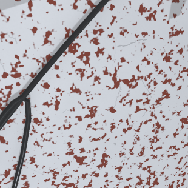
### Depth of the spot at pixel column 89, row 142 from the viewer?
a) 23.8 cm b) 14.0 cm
b) 14.0 cm

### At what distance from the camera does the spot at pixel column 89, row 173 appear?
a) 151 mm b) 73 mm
a) 151 mm

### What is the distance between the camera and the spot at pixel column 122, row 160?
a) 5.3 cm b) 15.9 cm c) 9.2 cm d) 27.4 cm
b) 15.9 cm

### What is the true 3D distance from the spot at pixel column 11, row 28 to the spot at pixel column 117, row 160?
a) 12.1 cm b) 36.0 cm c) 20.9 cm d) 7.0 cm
a) 12.1 cm

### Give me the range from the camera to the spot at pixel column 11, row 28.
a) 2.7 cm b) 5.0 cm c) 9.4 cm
c) 9.4 cm

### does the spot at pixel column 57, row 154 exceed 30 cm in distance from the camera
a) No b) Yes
a) No

